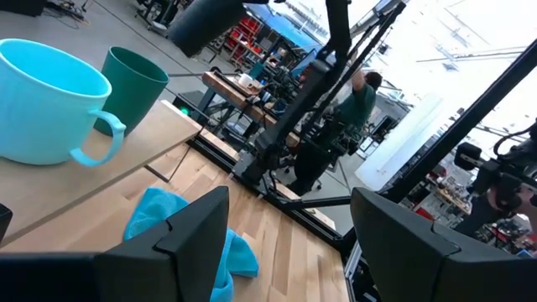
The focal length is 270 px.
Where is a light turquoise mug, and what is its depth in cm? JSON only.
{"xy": [54, 89], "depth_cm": 21.5}
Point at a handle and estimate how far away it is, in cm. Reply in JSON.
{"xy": [118, 127], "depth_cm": 25.1}
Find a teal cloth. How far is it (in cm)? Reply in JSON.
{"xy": [161, 204], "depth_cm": 49.6}
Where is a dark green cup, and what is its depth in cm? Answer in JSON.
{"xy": [138, 80], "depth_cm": 32.7}
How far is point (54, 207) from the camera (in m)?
0.23
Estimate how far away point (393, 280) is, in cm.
7.8
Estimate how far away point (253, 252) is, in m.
0.55
